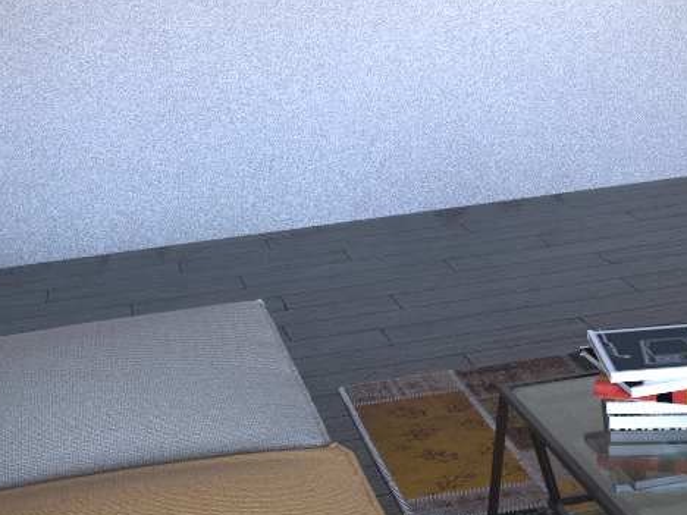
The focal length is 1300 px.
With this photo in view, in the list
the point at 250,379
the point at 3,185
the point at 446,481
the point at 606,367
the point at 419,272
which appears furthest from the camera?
the point at 3,185

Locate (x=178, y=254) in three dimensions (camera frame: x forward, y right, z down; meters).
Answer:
(4.79, -0.61, -0.01)

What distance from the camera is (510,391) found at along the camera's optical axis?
2.14 metres

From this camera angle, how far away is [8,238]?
480 cm

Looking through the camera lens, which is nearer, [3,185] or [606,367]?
[606,367]

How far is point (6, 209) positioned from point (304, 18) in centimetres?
131

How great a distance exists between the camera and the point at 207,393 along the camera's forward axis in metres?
2.33

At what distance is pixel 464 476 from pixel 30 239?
255 cm

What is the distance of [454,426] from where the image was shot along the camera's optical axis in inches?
119

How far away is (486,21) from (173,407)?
9.97ft

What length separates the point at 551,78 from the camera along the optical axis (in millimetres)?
5062

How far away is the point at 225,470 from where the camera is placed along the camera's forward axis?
77.8 inches

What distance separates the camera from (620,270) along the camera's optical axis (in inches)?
162

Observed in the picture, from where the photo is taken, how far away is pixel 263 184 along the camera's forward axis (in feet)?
16.2

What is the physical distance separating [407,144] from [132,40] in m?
1.12

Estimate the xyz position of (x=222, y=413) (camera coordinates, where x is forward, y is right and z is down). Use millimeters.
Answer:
(2259, -211, 270)

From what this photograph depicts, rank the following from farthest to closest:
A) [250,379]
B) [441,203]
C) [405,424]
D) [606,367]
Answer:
[441,203] → [405,424] → [250,379] → [606,367]

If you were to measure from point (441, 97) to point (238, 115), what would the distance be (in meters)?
0.78

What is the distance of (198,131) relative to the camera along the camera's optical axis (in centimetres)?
484

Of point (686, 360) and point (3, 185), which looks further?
point (3, 185)

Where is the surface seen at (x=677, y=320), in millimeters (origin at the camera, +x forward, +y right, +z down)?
(3628, 915, 172)

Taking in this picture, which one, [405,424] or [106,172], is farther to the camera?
[106,172]

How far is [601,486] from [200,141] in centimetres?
328
